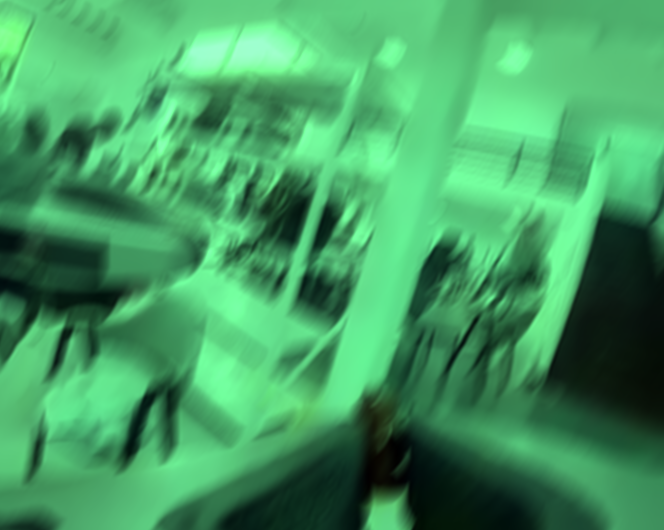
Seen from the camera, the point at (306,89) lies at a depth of 1.8 meters.
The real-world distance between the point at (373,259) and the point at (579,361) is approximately 2.9 meters.
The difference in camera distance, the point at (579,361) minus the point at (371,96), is 1.5 meters.
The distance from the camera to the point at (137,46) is 4.1 meters.
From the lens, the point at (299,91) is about 1.9 meters away.
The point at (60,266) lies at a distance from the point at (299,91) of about 2.0 meters.
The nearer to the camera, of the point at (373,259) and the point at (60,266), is the point at (60,266).
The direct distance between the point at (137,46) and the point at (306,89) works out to 3.9 meters.
